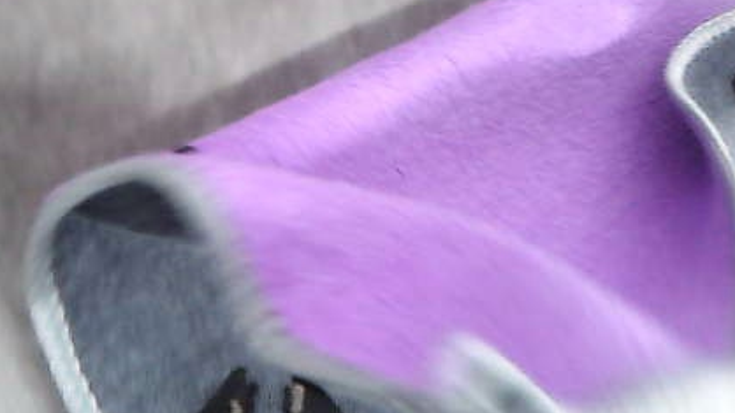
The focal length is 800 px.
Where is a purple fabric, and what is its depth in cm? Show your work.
Position in the image: (500, 183)
Edge pixels: (433, 28), (610, 392)
Span in pixels = sqrt((610 - 433)^2 + (392 - 28)^2) = 405 px
Real span ≈ 10.3 cm
Depth = focal length * real span / span in pixels = 800 * 10.3 / 405 = 20.3 cm
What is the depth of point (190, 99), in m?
0.18
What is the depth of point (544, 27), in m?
0.23
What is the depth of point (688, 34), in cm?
26.4
